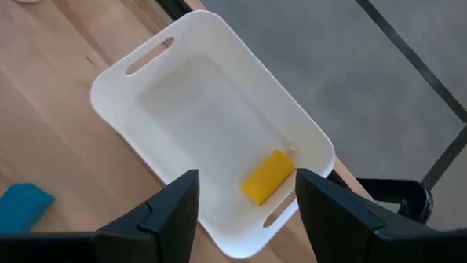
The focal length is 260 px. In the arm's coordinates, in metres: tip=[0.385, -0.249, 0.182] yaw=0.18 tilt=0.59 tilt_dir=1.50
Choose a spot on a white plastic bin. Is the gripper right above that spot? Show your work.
White plastic bin: at (202, 111)
Spot straight below the gripper: (208, 185)
Offset right in the picture ~ -0.009 m
Offset up in the picture ~ 0.085 m
Picture right, in the arm's axes = (cos(yaw), sin(yaw)) = (cos(0.18), sin(0.18)) = (0.984, 0.179)
Picture up, in the arm's axes = (-sin(yaw), cos(yaw)) = (-0.179, 0.984)
Move = offset right * picture right + offset up * picture up = -0.009 * (0.984, 0.179) + 0.085 * (-0.179, 0.984) = (-0.024, 0.082) m
Target = tip + move = (0.385, -0.249) + (-0.024, 0.082) = (0.361, -0.167) m
Distance to move = sqrt((-0.024)**2 + 0.082**2) = 0.085 m
Lined up (within 0.02 m)? 0.085 >= 0.02, so no
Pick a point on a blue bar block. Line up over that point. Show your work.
Blue bar block: at (18, 210)
Spot straight below the gripper: (208, 185)
Offset right in the picture ~ -0.172 m
Offset up in the picture ~ -0.025 m
Picture right, in the arm's axes = (cos(yaw), sin(yaw)) = (cos(0.18), sin(0.18)) = (0.984, 0.179)
Picture up, in the arm's axes = (-sin(yaw), cos(yaw)) = (-0.179, 0.984)
Move = offset right * picture right + offset up * picture up = -0.172 * (0.984, 0.179) + (-0.025) * (-0.179, 0.984) = (-0.165, -0.055) m
Target = tip + move = (0.385, -0.249) + (-0.165, -0.055) = (0.220, -0.304) m
Distance to move = sqrt((-0.165)**2 + (-0.055)**2) = 0.174 m
Lined up to begin with (within 0.02 m)? 0.174 >= 0.02, so no
